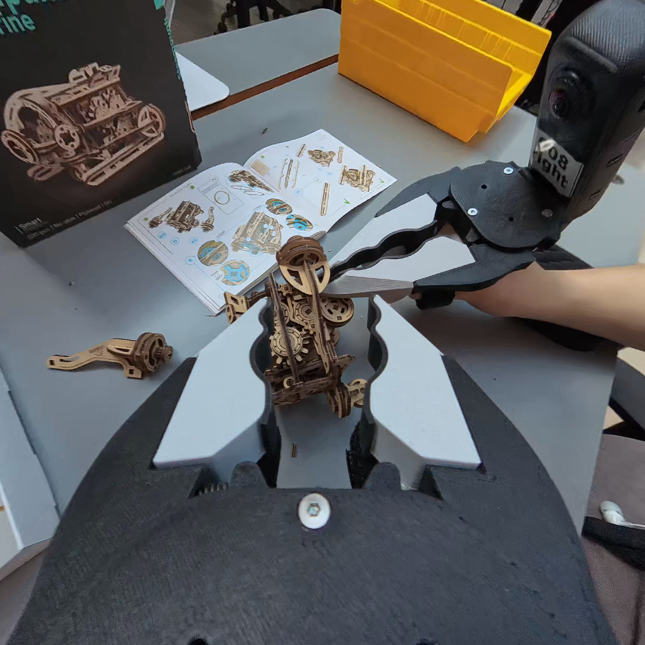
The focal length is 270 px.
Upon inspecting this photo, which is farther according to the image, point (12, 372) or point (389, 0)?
point (389, 0)

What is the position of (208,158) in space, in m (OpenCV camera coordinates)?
(-0.142, -0.204, 0.336)

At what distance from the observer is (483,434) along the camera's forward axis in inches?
2.66

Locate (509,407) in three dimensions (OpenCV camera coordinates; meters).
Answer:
(0.171, 0.078, 0.247)

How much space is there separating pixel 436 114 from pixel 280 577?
57.8 centimetres

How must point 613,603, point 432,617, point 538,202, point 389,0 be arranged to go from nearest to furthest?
point 432,617 → point 538,202 → point 613,603 → point 389,0

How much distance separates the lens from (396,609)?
3.9 cm

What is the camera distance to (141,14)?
0.667 ft

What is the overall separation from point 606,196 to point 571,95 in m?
0.473

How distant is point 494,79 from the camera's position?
36.4cm

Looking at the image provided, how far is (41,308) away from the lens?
22.6 cm

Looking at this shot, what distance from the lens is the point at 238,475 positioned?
59 mm

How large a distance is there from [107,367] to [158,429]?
19.3 cm

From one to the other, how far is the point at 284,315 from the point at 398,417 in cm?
12.3

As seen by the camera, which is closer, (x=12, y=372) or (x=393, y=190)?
(x=12, y=372)

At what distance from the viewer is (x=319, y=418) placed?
0.220 meters

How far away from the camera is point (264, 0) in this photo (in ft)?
6.572

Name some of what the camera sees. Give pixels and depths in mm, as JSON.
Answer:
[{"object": "grey table", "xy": [104, 279], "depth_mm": 246}, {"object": "wooden model", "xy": [303, 335], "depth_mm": 181}, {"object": "yellow bin", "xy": [436, 62], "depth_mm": 389}]
